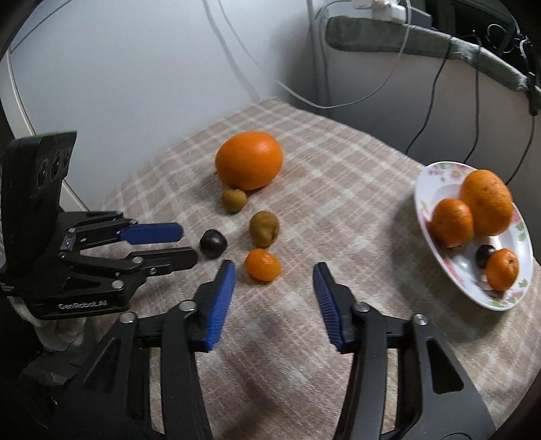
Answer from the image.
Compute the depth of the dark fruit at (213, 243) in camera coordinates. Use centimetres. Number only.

17.3

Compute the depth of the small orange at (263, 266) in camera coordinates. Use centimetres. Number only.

15.1

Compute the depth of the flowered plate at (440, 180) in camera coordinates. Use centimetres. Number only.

17.1

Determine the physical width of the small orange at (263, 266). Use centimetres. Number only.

2.8

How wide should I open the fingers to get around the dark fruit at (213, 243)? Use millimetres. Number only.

23

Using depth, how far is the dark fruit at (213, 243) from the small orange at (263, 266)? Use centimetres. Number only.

5.1

